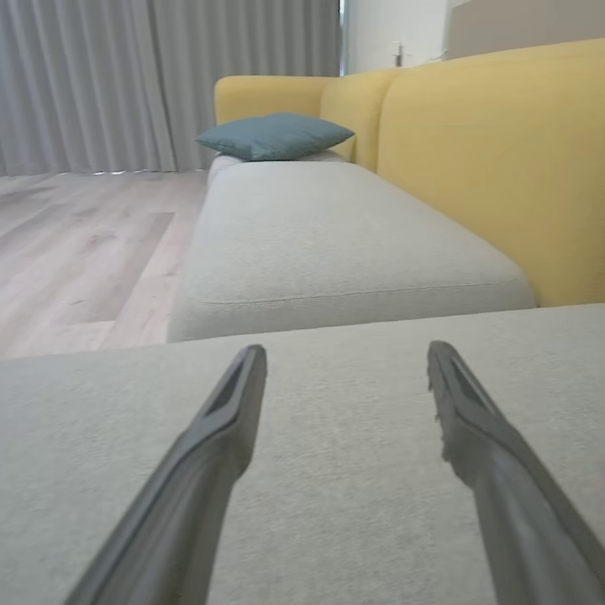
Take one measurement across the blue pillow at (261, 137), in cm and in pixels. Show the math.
Actual size ≈ 65.5 cm
Endpoints: (197, 140), (353, 133)
Size in the image = √((353 − 197)² + (140 − 133)²) = 156 px
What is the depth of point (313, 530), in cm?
20.8
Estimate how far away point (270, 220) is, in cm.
75.8
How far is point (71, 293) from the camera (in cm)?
130.8
